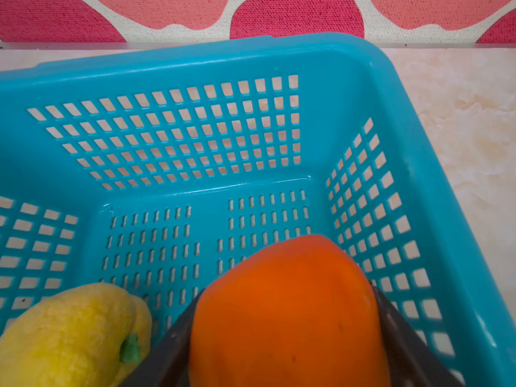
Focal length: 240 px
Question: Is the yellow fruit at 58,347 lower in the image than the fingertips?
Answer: yes

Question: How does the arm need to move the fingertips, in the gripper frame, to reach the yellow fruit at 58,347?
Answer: left: 0.104 m, down: 0.031 m, forward: 0.001 m

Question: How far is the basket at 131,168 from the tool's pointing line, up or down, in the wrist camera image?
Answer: up: 0.003 m

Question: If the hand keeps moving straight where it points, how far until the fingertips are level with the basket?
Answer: 0.103 m

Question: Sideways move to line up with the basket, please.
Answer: left: 0.120 m

